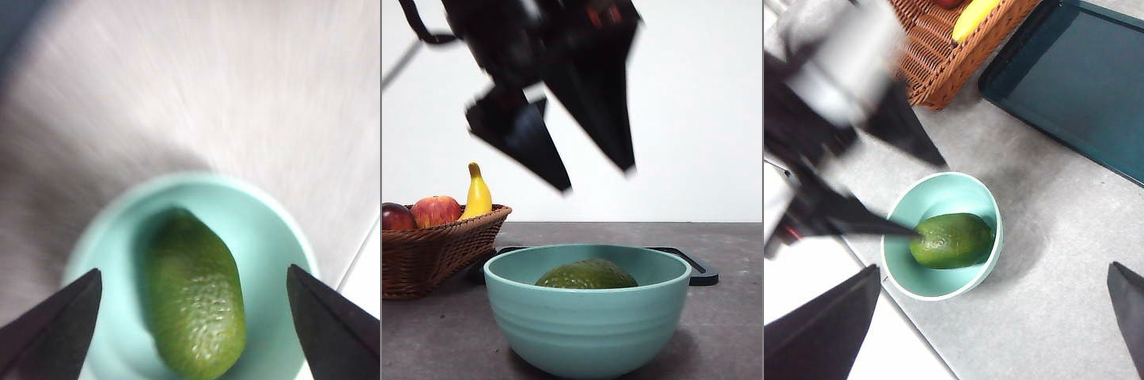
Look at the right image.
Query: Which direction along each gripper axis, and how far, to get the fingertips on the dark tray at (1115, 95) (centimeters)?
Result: right: 13, then up: 3, then forward: 28
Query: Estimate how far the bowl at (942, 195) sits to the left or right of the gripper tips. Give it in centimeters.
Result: left: 5
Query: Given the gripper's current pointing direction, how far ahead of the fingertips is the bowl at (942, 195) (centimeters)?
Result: 24
